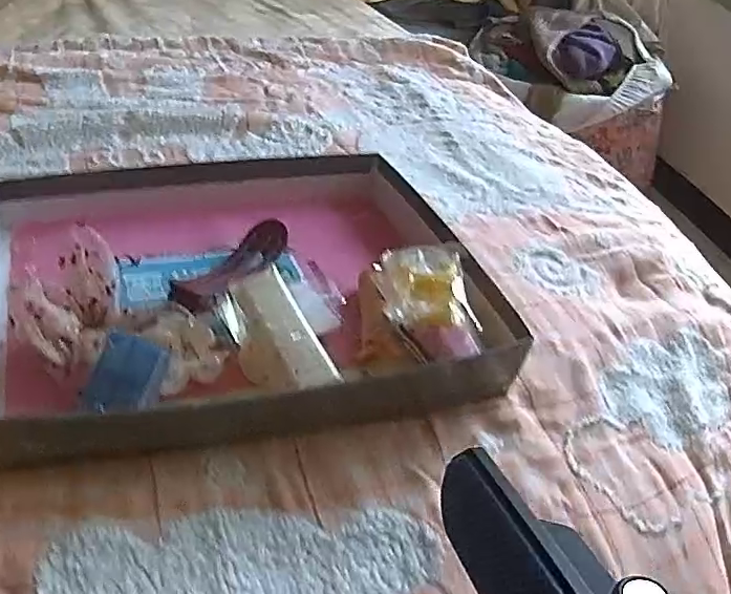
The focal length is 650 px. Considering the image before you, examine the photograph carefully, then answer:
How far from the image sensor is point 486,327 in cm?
40.4

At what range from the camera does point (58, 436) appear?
26.3 centimetres

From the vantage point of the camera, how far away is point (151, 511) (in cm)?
27.3

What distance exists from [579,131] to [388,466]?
4.621ft

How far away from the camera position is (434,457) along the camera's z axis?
34.1cm

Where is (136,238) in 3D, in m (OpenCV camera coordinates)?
(-0.157, -0.041, 0.426)

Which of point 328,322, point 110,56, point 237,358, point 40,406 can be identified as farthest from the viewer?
point 110,56

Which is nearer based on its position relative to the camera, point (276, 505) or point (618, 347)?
point (276, 505)

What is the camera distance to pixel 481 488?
0.106 meters

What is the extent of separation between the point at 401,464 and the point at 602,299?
24.5 centimetres

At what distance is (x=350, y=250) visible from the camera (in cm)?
46.1

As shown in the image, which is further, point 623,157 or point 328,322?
point 623,157

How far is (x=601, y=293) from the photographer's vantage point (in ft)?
1.625

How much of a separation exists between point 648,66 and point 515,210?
4.072ft

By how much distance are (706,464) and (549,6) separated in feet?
5.794

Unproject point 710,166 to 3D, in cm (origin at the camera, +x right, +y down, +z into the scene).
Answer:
(104.5, -35.6, 168.7)

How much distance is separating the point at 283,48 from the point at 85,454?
2.133ft

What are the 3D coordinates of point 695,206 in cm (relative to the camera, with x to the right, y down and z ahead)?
(102.1, -25.3, 176.1)

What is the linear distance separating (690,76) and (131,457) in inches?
74.69

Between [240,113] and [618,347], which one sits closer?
[618,347]

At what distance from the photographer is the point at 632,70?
1526mm

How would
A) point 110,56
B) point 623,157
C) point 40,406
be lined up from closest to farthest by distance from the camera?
point 40,406
point 110,56
point 623,157

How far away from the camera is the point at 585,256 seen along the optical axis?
0.528 meters
